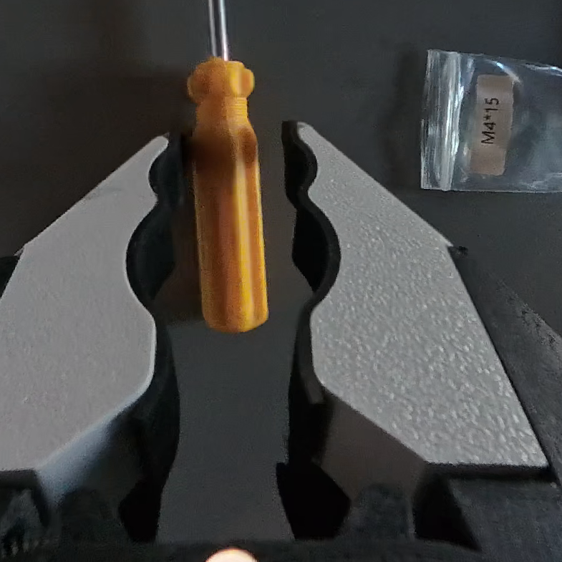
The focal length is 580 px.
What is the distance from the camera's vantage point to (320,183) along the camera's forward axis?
0.362 feet

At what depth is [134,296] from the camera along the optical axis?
86mm

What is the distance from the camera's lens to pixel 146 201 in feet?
0.341

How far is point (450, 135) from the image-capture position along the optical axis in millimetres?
171

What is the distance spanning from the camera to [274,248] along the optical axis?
0.165m
